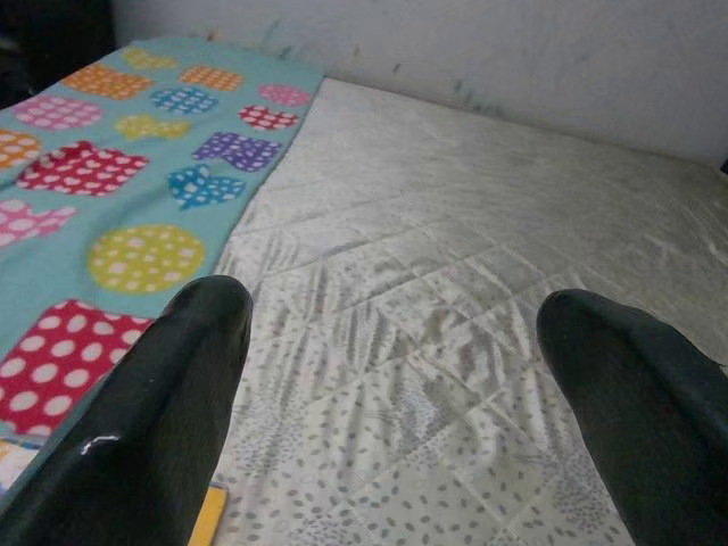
The camera sees the spot at (389,506) at a depth of thirty-nine centimetres.
The Euclidean distance from the spot at (238,85) to the spot at (557,428) measures ninety-five centimetres.
The real-world distance between the spot at (389,506) and the spot at (267,466) is approximately eleven centimetres.
